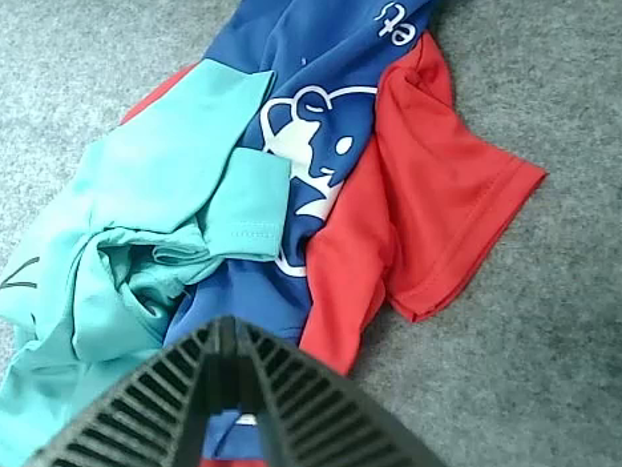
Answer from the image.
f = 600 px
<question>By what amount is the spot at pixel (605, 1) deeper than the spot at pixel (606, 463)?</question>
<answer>Close to 78 millimetres.</answer>
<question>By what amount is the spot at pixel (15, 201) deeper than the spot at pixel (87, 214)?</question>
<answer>Close to 83 millimetres.</answer>
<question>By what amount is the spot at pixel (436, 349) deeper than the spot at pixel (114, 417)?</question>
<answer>Close to 200 millimetres.</answer>
